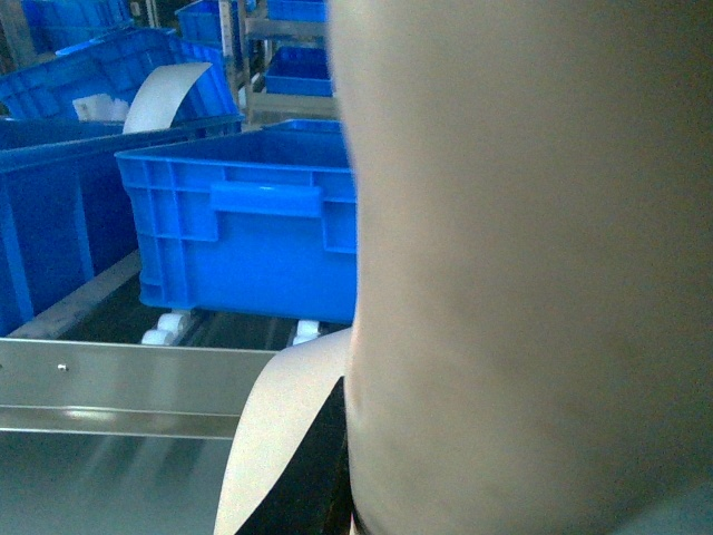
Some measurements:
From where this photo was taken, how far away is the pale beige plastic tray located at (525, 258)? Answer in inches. The depth is 1.8 inches.
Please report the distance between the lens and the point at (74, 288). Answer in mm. About 468 millimetres from the camera.
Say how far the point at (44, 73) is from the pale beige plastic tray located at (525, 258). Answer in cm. Roughly 98.5 centimetres.
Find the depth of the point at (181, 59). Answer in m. Depth: 0.820 metres.
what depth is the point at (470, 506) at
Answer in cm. It's 6.2 centimetres away.
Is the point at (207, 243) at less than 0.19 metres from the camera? No
